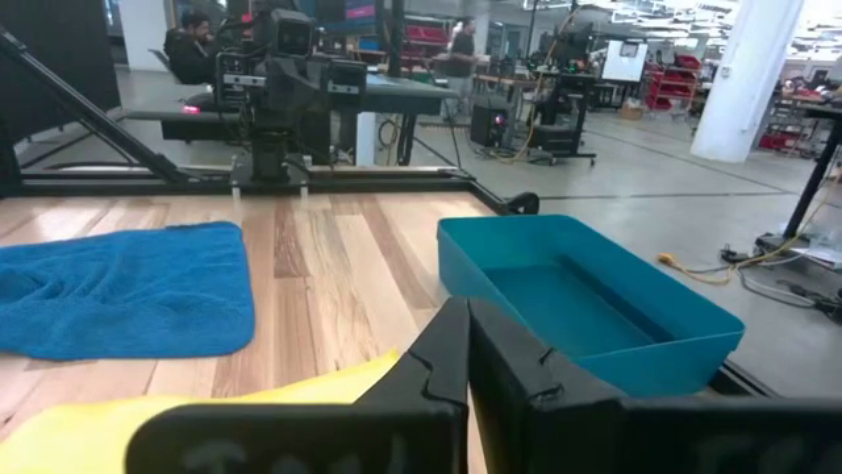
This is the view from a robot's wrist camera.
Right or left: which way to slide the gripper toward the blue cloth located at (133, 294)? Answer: left
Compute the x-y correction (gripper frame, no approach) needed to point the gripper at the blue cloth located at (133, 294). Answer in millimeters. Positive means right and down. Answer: -287, 134
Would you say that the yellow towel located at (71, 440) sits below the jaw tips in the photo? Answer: yes
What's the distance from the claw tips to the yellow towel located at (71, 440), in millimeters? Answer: 259
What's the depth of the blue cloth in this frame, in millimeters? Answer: 405
